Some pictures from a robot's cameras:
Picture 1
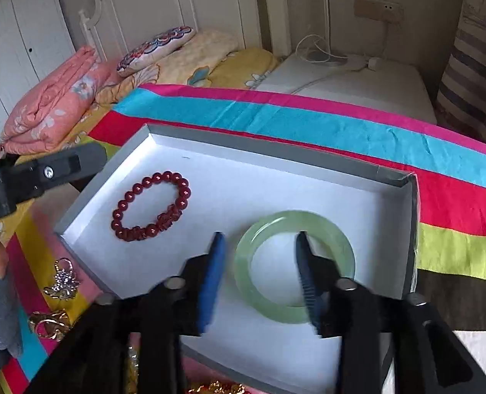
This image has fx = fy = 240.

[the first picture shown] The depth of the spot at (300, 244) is 112 millimeters.
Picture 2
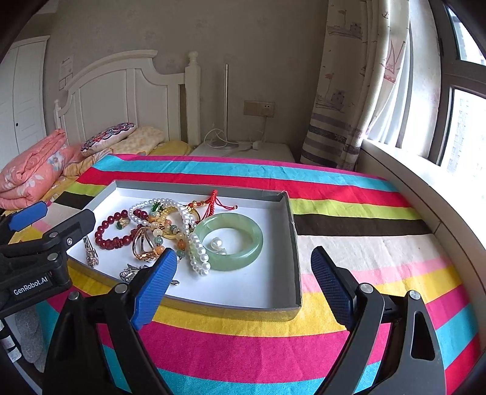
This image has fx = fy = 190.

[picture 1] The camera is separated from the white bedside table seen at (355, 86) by 561 millimeters.
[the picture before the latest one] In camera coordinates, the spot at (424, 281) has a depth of 126 millimeters.
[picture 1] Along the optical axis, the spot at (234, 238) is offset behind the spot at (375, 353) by 133 millimeters.
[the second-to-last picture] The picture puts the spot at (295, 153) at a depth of 191 millimeters.
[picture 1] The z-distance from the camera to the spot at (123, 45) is 1138 millimeters.
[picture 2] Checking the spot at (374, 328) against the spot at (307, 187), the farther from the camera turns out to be the spot at (307, 187).
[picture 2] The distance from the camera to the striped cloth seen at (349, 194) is 323 millimeters.
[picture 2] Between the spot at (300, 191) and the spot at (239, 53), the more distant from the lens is the spot at (239, 53).
